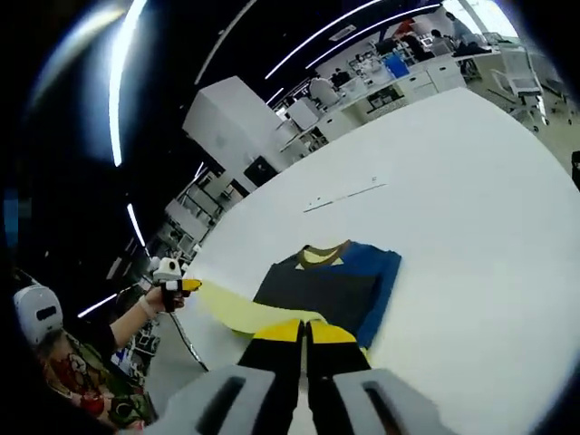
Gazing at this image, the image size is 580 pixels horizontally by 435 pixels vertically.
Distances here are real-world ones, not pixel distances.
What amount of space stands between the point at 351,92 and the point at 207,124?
7.711ft

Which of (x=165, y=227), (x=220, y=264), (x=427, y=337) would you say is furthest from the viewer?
(x=165, y=227)

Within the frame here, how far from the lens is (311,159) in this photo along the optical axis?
103.7 cm

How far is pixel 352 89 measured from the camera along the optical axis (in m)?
1.68

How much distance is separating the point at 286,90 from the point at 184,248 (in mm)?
5672

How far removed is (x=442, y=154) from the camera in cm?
33.4

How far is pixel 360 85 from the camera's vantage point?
1.62m

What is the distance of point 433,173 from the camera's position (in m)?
0.32

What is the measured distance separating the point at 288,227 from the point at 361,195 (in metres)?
0.27

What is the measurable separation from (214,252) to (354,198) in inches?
40.98

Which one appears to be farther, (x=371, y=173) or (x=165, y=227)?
(x=165, y=227)

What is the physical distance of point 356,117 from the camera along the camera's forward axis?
2.22 m

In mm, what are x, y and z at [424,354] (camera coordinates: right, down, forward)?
(142, 142, 152)

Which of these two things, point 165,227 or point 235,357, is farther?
point 165,227

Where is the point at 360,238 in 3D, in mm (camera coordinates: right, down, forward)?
(116, 14, 367)

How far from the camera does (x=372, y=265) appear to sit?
291 mm

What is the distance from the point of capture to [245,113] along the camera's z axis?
261.0 cm

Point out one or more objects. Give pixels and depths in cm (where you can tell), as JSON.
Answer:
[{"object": "yellow strip", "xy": [240, 311]}, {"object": "garment", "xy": [331, 285], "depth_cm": 32.0}]
